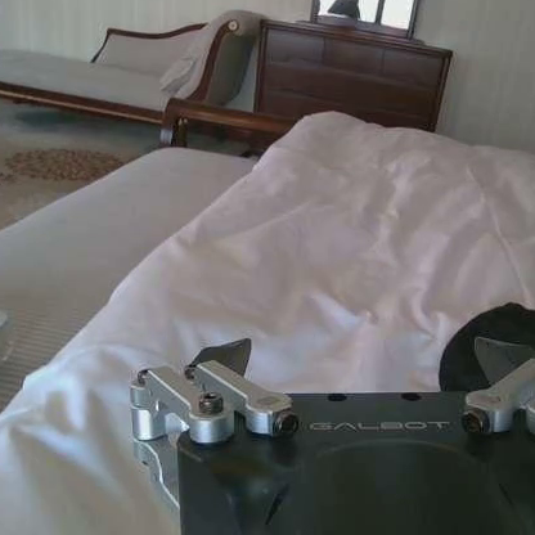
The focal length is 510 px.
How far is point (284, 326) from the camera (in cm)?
52.1
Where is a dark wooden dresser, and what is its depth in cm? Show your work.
Position in the image: (387, 81)
Endpoints: (259, 66), (444, 84)
Size in the image = √((444 - 259)² + (84 - 66)²) = 186 px
Physical size ≈ 111.2 cm
Distance = focal length × physical size / size in the image = 510 × 111.2 / 186 = 304.9 cm
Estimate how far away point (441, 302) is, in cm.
62.2
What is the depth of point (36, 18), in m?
3.55
